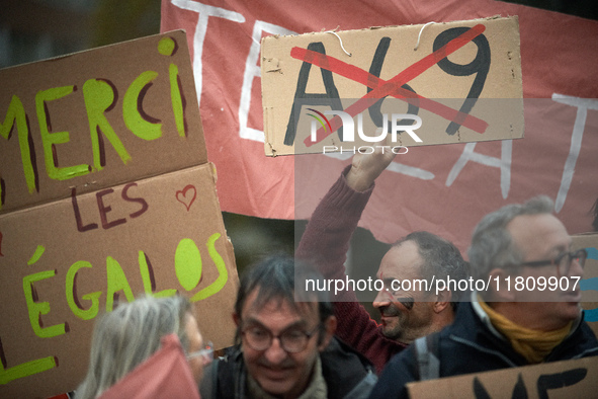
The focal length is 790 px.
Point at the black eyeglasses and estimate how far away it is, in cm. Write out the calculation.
Position in the image: (285, 338)
Opposite edges: (243, 336), (309, 339)
Size in pixels = √((309 - 243)² + (339 - 336)²) = 66 px
Physical size ≈ 12.8 cm
Depth = focal length × physical size / size in pixels = 790 × 12.8 / 66 = 153.2 cm
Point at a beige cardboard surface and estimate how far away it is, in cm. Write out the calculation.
Position in the image: (393, 64)
Opposite edges: (263, 94), (520, 74)
Size in pixels = √((520 - 263)² + (94 - 74)²) = 258 px
Physical size ≈ 63.0 cm
Depth = focal length × physical size / size in pixels = 790 × 63.0 / 258 = 192.9 cm
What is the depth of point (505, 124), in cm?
188.5
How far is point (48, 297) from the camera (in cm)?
182.0
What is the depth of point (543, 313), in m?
1.54
